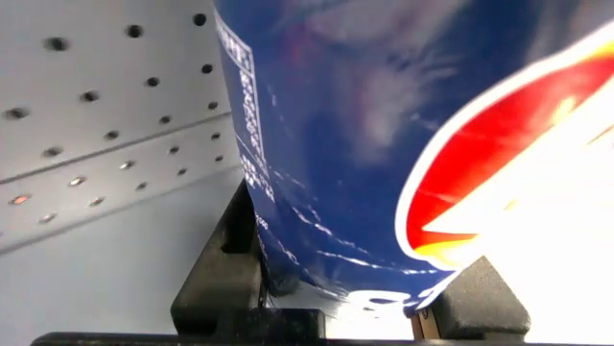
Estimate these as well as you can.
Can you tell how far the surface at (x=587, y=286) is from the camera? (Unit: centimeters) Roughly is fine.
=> 23 cm
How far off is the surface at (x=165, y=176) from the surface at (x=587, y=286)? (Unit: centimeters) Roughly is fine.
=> 30 cm
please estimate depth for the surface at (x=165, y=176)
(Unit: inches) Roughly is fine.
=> 8 in
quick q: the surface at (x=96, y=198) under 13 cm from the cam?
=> no
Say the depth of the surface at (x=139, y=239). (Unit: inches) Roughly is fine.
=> 7 in
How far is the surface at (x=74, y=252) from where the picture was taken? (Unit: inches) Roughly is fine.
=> 7 in
